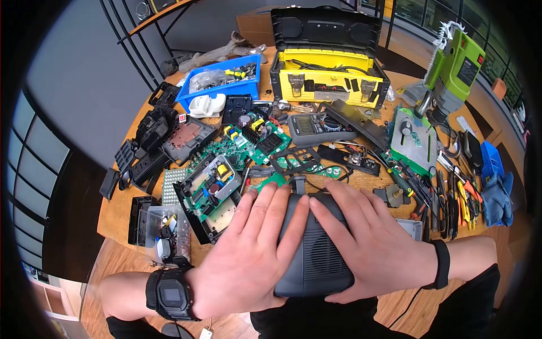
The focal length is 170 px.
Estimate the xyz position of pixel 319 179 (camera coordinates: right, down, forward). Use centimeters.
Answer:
(11.0, 1.3, 40.2)

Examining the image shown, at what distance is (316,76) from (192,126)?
40.4cm

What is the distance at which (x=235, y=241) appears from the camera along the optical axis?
0.162 meters

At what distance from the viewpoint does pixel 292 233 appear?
16.4 centimetres

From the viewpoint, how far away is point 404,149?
37.0 centimetres

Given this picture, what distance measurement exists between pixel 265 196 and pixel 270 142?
0.261m

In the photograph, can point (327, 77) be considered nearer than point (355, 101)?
Yes

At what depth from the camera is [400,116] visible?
16.31 inches

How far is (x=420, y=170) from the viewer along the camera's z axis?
0.345 meters

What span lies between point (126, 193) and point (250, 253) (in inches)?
23.60

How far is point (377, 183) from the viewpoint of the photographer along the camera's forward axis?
14.90 inches

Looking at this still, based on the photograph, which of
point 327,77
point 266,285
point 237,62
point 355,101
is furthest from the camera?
point 237,62

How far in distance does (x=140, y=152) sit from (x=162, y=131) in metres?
0.093

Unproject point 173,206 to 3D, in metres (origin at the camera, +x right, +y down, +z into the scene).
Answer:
(-0.267, 0.087, 0.403)

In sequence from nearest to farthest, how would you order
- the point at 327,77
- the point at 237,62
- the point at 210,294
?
the point at 210,294 < the point at 327,77 < the point at 237,62

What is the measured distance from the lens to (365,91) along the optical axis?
16.31 inches

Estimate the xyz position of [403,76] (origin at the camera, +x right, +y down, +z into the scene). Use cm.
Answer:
(60.8, -45.3, 53.6)

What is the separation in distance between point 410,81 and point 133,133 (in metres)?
1.304

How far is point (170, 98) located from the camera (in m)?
0.581

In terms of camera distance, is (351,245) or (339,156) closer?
(351,245)

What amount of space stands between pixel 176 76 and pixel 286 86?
3.459ft

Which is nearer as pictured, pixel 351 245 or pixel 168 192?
pixel 351 245

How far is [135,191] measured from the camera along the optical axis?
466 mm
